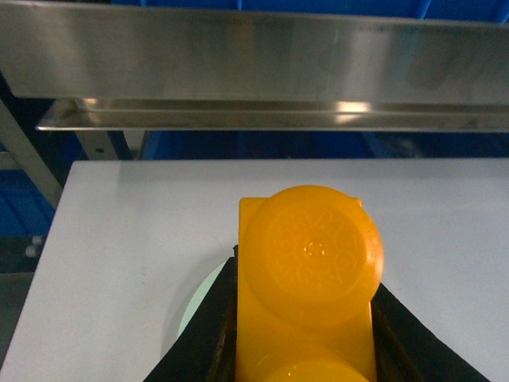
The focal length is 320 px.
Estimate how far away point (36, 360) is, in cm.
24.5
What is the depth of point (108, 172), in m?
0.35
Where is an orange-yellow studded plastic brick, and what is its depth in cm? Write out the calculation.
Location: (312, 254)
Edge pixels: (238, 282), (378, 285)
Size in pixels = sqrt((378 - 238)^2 + (285 - 282)^2) = 140 px
True size: about 3.1 cm
Distance = focal length * true size / size in pixels = 320 * 3.1 / 140 = 7.1 cm
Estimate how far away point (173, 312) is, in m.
0.27
